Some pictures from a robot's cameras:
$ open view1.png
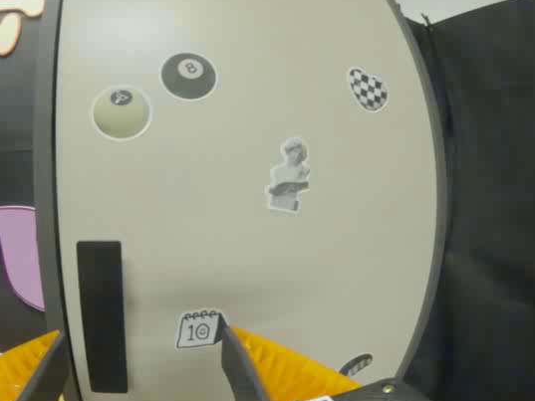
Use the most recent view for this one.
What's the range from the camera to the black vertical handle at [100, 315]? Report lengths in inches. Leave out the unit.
7.8

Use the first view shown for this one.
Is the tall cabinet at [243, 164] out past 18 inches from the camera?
nope

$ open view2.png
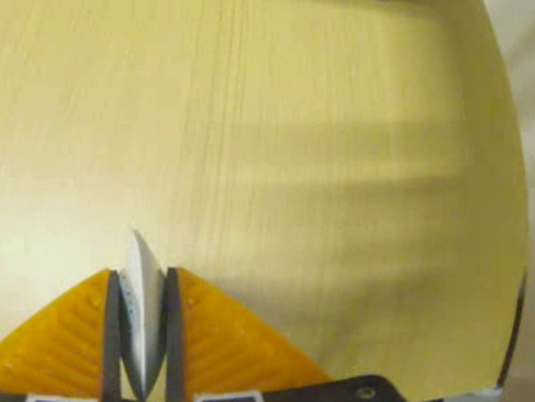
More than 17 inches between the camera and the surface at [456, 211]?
nope

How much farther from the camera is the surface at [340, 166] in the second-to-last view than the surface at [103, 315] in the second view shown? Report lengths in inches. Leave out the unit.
6.0

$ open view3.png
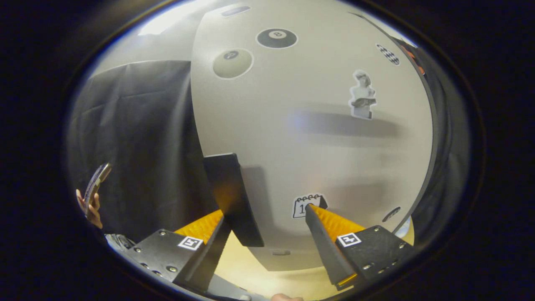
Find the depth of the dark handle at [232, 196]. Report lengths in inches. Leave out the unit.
4.3

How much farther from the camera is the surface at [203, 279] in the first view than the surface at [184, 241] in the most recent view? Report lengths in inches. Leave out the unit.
6.7

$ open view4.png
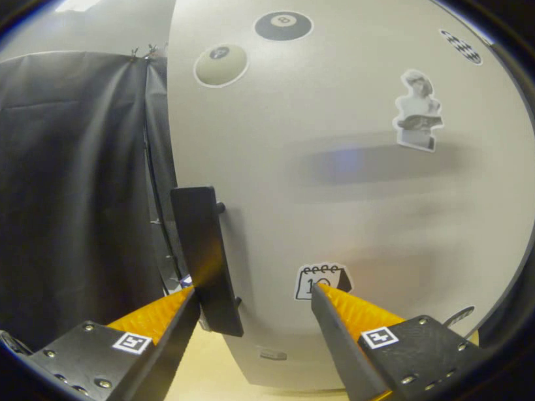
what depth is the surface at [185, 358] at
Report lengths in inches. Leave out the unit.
16.0

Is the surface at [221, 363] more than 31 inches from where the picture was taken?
nope

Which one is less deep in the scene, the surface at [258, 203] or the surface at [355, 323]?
surface at [355, 323]

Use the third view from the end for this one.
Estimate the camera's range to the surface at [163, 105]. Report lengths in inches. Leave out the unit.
9.7

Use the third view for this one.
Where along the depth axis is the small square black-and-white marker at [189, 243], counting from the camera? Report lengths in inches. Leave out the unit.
2.4

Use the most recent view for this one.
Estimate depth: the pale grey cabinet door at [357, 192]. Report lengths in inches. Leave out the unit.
4.6

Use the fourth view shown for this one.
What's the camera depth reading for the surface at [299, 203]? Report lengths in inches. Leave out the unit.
4.9

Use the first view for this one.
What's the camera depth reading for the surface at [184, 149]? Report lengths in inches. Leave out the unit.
8.7

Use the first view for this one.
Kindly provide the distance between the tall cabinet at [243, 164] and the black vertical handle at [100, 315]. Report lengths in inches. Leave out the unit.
6.5

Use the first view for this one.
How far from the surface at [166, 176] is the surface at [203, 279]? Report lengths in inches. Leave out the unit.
3.6

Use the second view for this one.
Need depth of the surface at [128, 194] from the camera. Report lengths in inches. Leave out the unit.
9.0

